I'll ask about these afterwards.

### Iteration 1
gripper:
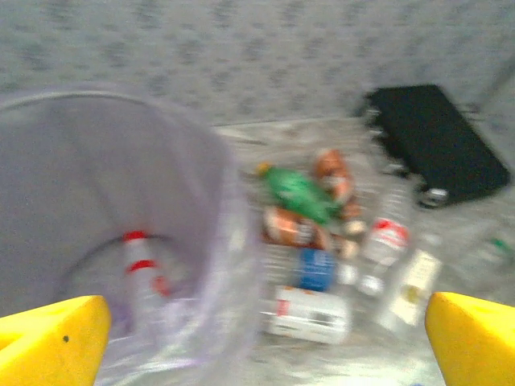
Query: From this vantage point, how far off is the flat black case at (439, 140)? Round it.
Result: 65 cm.
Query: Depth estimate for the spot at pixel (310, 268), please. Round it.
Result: 46 cm.

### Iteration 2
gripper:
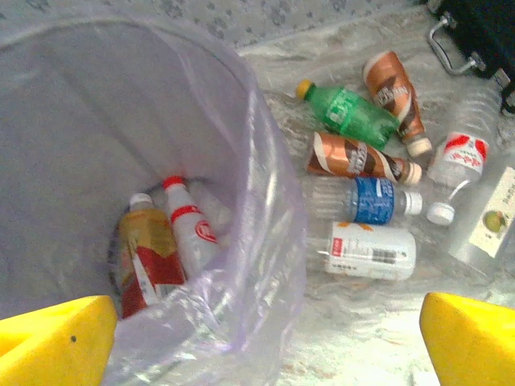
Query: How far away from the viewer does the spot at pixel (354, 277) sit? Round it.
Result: 43 cm.
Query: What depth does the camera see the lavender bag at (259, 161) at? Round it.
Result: 17 cm.

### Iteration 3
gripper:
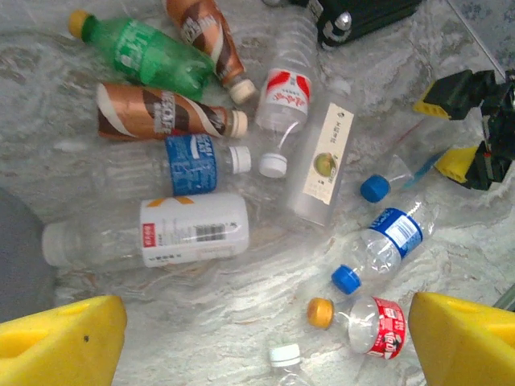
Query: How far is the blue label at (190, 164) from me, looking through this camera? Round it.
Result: 31 cm.
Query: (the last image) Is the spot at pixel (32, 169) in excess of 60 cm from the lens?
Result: No.
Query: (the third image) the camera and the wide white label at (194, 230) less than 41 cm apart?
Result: Yes.

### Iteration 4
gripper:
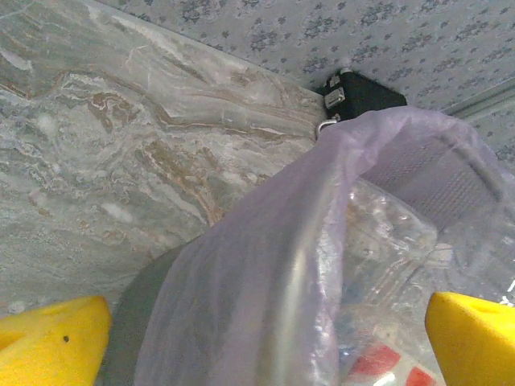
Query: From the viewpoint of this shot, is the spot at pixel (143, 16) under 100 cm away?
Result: Yes.
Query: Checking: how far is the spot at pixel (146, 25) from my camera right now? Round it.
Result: 42 cm.
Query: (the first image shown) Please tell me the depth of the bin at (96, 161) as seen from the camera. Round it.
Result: 35 cm.
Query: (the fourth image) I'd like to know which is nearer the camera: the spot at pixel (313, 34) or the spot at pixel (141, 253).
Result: The spot at pixel (141, 253).
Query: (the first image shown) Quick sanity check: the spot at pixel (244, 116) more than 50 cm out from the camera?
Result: Yes.
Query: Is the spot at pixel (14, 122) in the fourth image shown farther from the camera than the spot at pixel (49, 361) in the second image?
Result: Yes.
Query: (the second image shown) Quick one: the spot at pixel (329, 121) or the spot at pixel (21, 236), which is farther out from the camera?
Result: The spot at pixel (329, 121).
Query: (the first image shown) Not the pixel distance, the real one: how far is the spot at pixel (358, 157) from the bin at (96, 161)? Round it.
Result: 51 cm.
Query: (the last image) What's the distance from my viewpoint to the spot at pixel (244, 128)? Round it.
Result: 47 cm.
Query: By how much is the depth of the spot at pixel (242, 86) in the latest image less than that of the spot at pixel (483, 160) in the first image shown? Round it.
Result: 15 cm.
